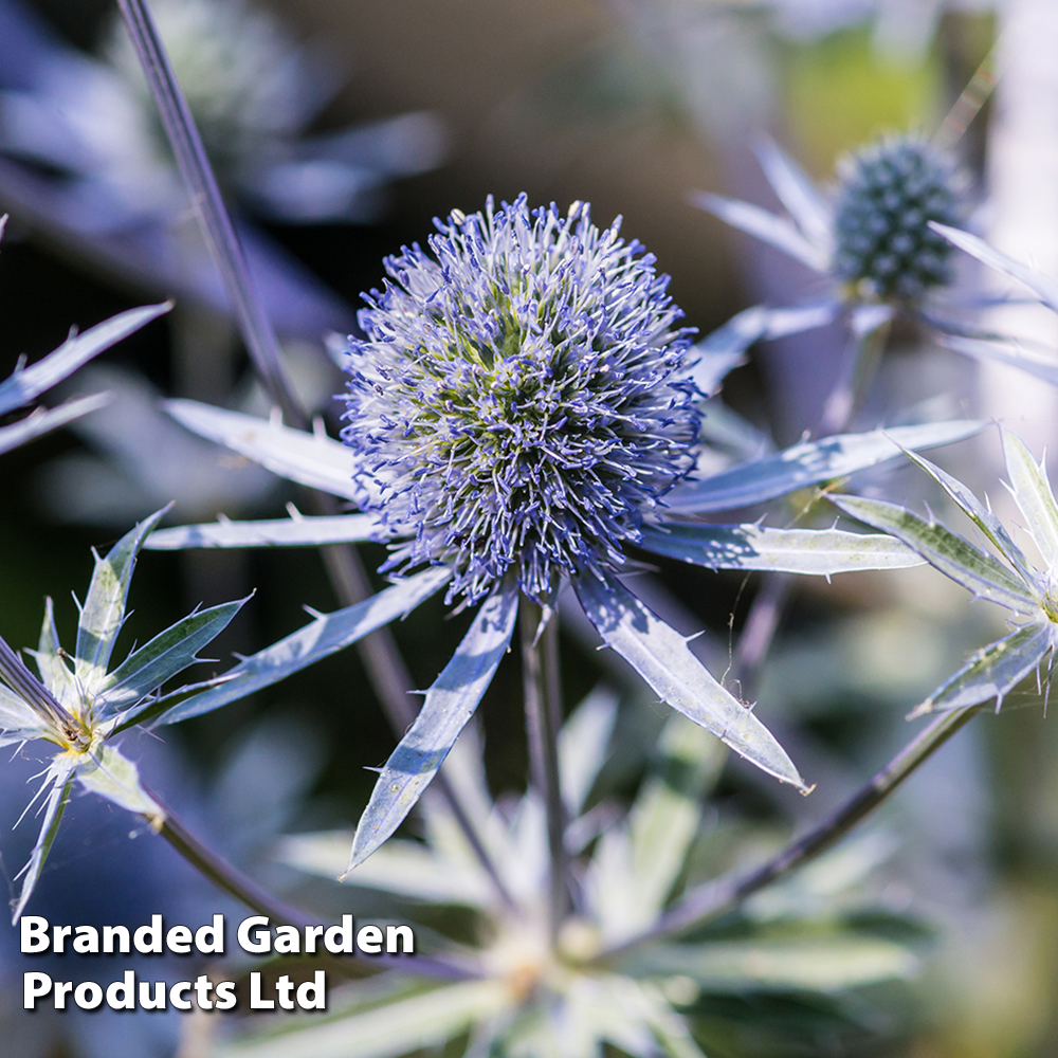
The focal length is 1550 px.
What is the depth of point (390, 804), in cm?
7.4
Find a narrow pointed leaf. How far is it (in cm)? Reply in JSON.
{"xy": [812, 467], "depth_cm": 8.2}
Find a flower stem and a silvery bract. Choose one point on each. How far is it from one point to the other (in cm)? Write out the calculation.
Flower stem: pixel (802, 845), depth ≈ 8.9 cm
Silvery bract: pixel (535, 471), depth ≈ 8.2 cm
Offset across the image ≈ 2.6 cm
Depth offset = 8.9 - 8.2 = 0.7 cm
Total distance = √(offset across the image² + depth offset²) = √(2.6² + 0.7²) = 2.7 cm
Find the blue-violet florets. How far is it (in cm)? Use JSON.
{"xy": [520, 396], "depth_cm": 8.3}
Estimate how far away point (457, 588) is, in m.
0.082
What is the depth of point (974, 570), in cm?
7.5
